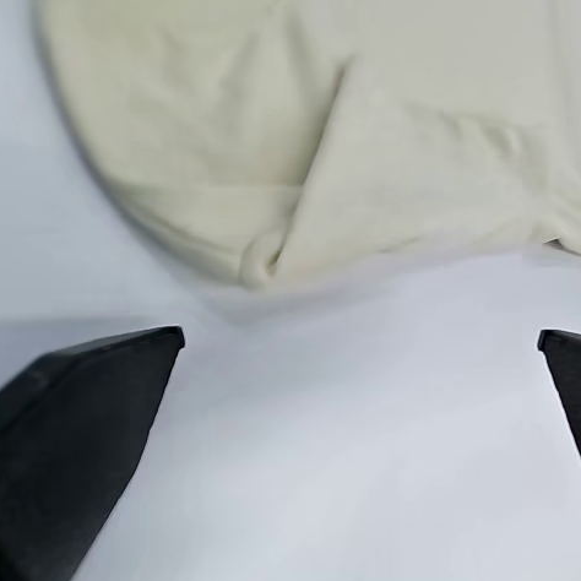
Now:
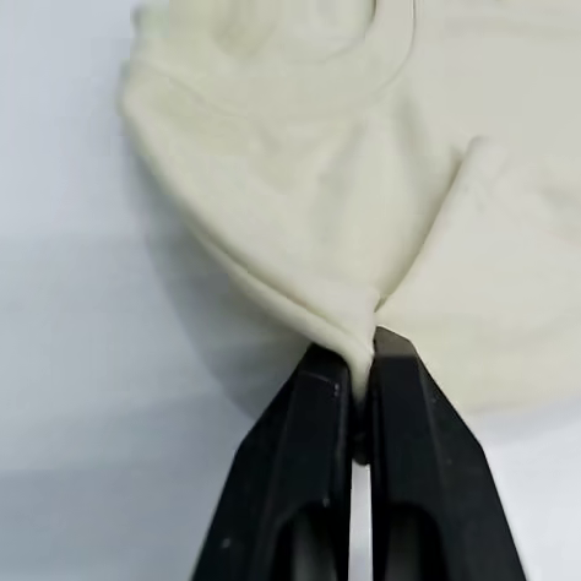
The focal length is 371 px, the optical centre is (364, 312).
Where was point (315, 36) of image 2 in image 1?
out of view
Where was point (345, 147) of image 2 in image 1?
[232, 39]
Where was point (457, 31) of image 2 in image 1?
out of view
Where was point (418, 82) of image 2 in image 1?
out of view
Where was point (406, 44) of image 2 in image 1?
out of view
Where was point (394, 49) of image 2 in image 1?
out of view
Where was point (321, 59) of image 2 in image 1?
out of view
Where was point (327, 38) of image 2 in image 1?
out of view
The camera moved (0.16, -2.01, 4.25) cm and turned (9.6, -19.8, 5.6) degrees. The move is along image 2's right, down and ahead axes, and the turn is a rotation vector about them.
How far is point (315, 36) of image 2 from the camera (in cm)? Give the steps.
Same point in image 1: out of view, so can't triangulate
Depth by eye ≈ 13.8 cm
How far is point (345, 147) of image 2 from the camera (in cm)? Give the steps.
Same point in image 1: (232, 39)
Lens distortion: small
Corrected for the turn = (232, 39) rotated by (-9.6, 19.8, -5.6) degrees = (352, 144)
Parallax in x = 352 - 345 = 7 px, too small to triangulate
Depth by eye ≈ 13.1 cm
